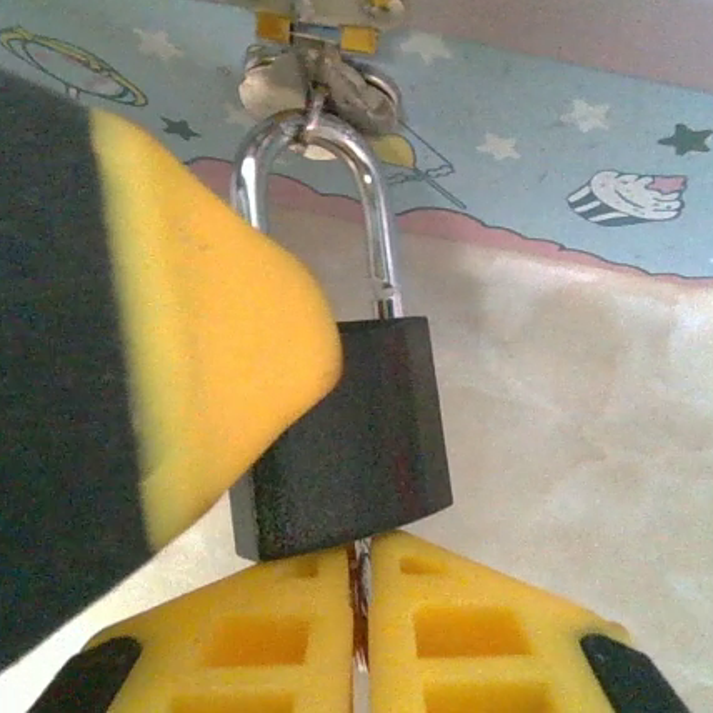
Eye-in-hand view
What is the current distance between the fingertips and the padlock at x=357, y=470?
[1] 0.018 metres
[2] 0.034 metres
1
